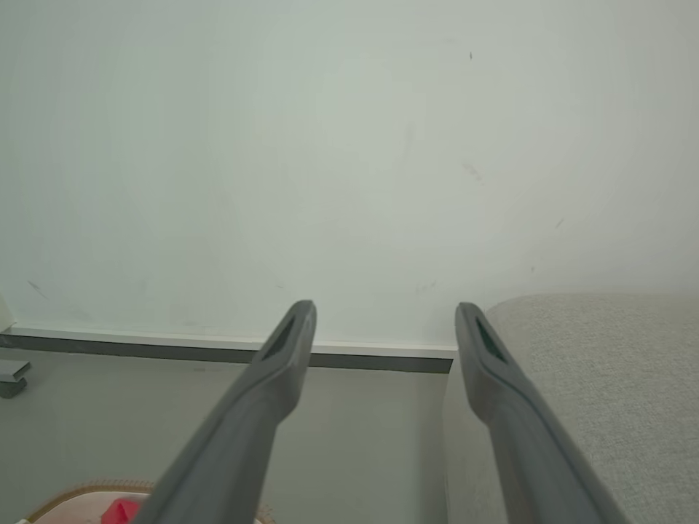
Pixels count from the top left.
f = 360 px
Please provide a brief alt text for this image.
Gripper fingers before a scuffed white wall

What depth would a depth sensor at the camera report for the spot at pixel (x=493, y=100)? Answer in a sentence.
It's roughly 52.6 cm from the lens.

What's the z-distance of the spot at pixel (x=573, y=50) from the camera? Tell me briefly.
Depth: 48.1 cm.

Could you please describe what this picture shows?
Two grey gripper fingers extend towards a white wall with a few scuff marks, with a grey floor below, a rounded, light grey fabric-covered object on the right, and part of a rimmed container with something red in it at the lower left.

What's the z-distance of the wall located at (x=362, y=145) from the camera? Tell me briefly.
Around 58.8 cm.

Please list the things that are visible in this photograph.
Gripper fingers, white wall, grey floor, light grey fabric-covered object, part of a rimmed container, red item

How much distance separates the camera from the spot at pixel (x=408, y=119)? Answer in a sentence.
It's about 56.0 cm away.

